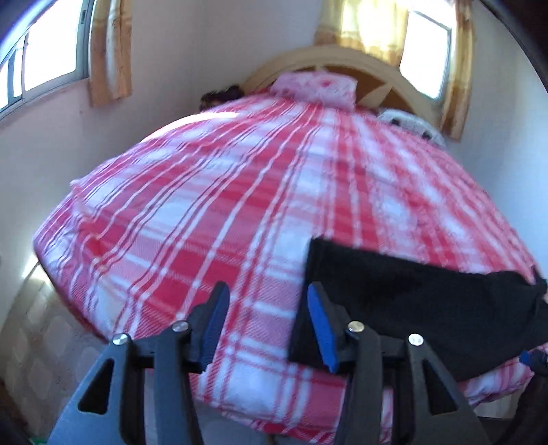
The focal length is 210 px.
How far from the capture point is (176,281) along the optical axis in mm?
193

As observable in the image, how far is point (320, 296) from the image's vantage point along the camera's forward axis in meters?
0.096

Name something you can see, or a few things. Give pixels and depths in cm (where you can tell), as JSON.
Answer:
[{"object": "pants", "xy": [427, 308], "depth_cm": 17.5}, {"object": "curved wooden headboard", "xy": [342, 58]}, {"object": "pink pillow", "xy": [315, 86], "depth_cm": 103.6}, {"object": "bed", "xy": [239, 205], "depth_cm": 28.0}]

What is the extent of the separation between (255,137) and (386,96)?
5.077ft

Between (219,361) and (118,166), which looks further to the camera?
(118,166)

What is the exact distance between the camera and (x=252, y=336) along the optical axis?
0.541 ft

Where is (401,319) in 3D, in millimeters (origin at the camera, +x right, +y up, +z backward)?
(137, -89, -169)

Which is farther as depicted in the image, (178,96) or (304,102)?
(178,96)

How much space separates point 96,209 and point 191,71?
1.884 metres

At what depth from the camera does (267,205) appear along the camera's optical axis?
28.5 cm

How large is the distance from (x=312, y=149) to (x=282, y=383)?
467 millimetres

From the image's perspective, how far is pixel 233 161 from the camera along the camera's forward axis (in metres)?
0.377

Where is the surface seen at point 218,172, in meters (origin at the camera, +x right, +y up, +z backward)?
(-0.084, 0.104, -0.341)

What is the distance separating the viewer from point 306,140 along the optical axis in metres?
0.506

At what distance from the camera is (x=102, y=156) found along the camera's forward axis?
37.27 inches

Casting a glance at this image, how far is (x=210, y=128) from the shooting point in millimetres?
530

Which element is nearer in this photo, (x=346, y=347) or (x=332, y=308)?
(x=346, y=347)

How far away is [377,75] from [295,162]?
159.8 cm
